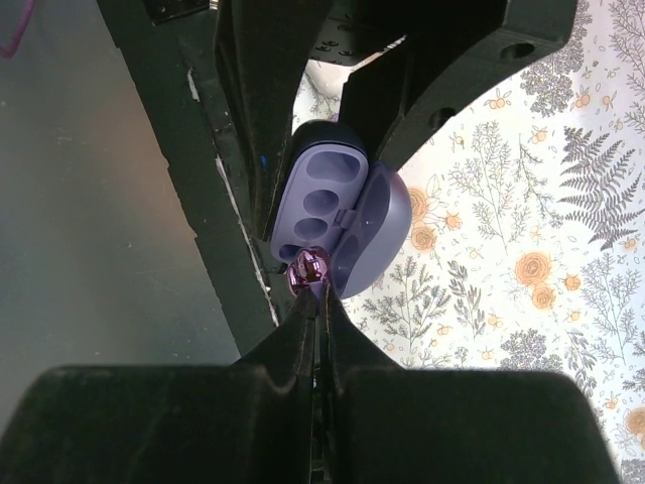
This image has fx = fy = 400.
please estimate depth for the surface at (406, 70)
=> Depth: 5.0 inches.
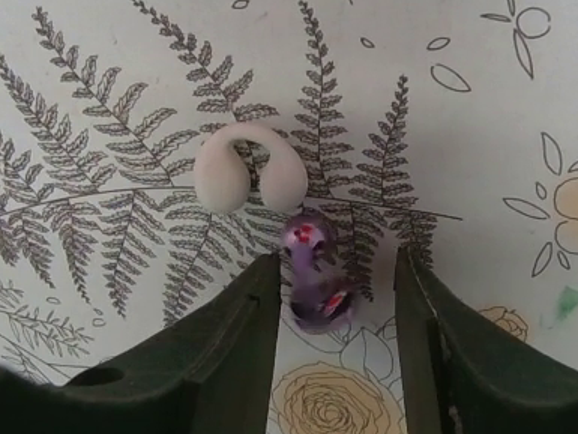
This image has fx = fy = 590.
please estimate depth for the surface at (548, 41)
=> Depth: 4.6 inches.
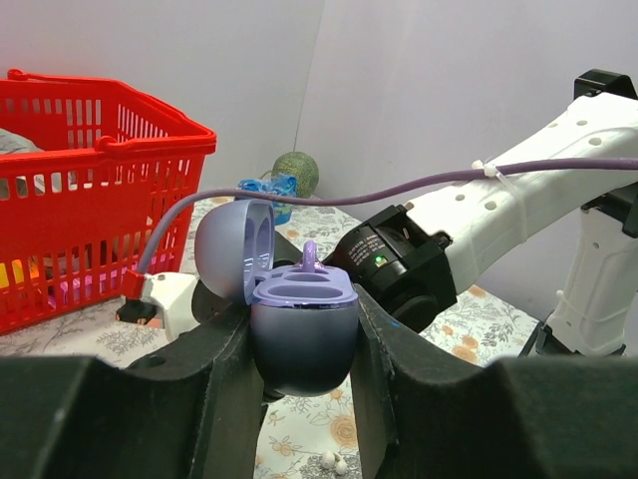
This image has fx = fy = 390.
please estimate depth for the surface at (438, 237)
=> Depth: 10.2 inches.
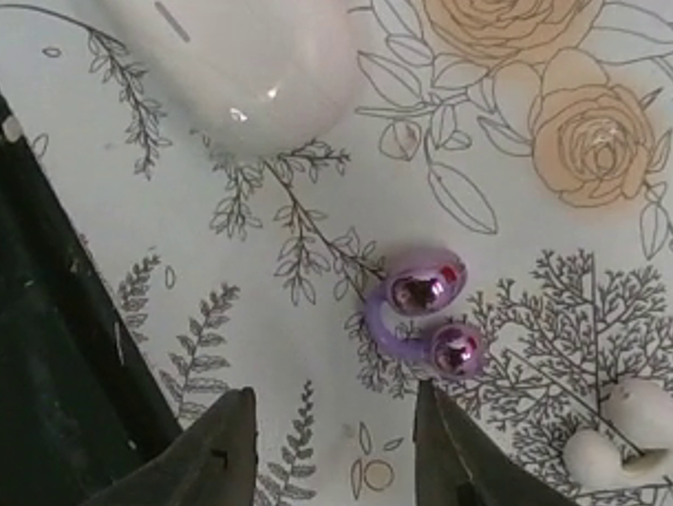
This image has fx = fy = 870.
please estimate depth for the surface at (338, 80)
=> Depth: 7.1 inches.
